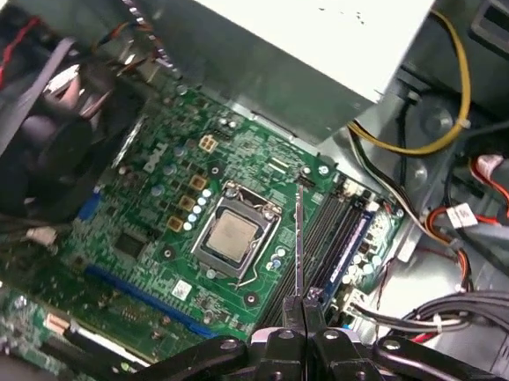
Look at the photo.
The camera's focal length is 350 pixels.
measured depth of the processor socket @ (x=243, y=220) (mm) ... 274
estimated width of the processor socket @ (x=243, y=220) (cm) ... 4.9
